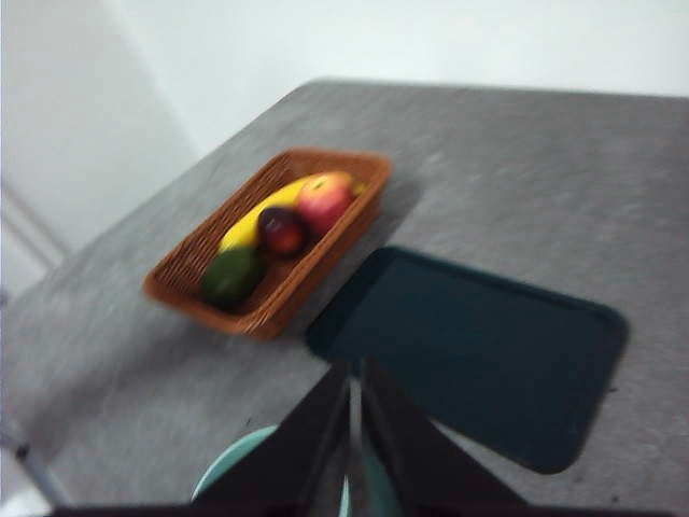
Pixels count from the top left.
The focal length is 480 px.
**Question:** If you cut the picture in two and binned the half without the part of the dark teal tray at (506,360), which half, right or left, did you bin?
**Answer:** left

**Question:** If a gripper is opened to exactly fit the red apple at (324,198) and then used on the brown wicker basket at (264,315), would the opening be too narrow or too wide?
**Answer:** too narrow

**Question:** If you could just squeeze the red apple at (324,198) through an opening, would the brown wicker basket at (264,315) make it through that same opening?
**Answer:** no

